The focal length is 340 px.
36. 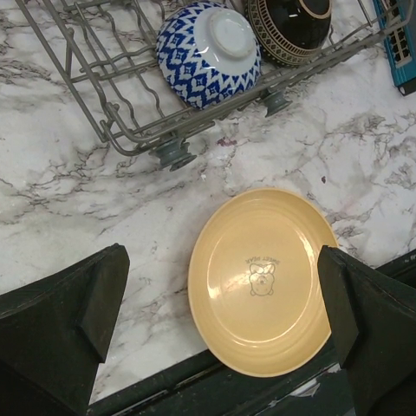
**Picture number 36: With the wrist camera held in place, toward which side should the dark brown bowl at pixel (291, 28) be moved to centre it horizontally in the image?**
left

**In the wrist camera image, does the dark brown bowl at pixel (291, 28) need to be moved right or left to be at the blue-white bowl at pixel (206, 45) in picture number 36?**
left

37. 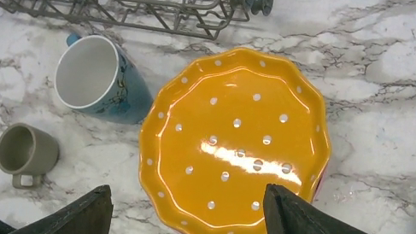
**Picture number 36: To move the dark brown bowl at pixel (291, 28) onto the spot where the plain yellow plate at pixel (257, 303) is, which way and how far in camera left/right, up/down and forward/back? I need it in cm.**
3.9 centimetres to the left, 30.8 centimetres down and 0.1 centimetres back

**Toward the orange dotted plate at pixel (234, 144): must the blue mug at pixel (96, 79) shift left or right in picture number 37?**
right

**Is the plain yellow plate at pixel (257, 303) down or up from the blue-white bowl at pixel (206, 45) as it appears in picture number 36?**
down

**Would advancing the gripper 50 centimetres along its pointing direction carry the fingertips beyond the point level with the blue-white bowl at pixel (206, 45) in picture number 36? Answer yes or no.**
yes

